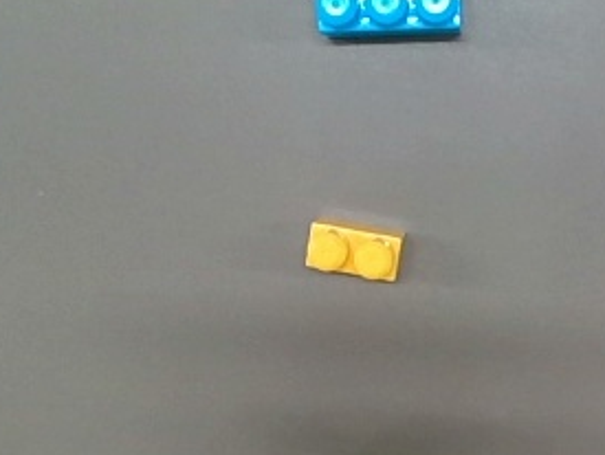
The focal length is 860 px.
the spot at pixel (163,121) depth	64 centimetres
